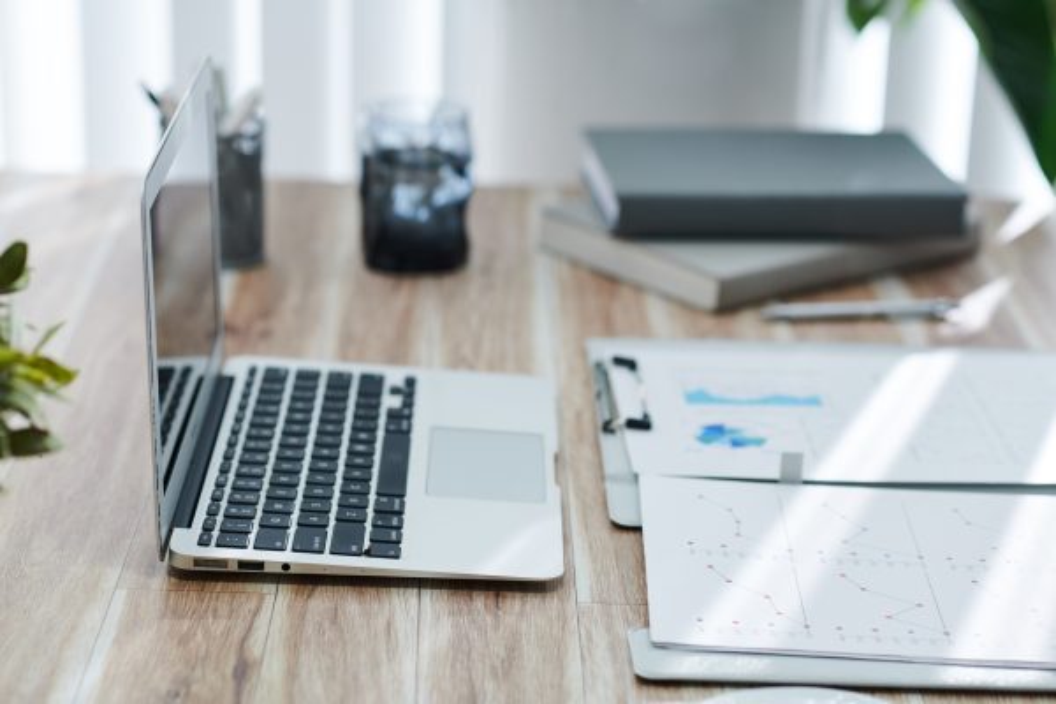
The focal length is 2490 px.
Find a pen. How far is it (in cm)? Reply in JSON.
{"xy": [859, 310], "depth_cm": 181.3}
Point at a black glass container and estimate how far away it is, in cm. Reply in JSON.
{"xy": [416, 187], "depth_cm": 185.1}
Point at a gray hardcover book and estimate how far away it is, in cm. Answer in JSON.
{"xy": [727, 259], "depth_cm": 182.9}
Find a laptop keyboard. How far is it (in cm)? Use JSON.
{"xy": [314, 465], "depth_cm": 150.7}
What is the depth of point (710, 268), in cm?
180.8
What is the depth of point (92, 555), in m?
1.459
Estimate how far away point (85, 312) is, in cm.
177.5
